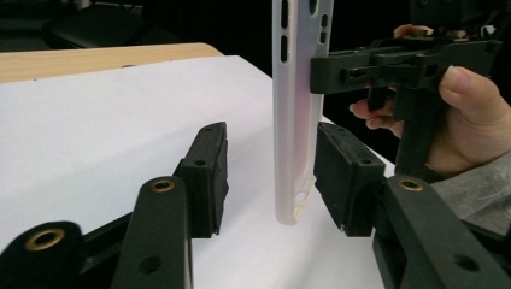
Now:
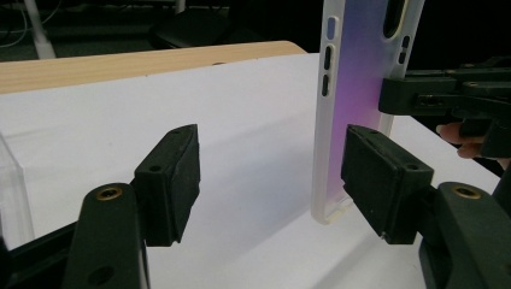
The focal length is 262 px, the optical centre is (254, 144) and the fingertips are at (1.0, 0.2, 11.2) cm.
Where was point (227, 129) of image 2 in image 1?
[140, 136]
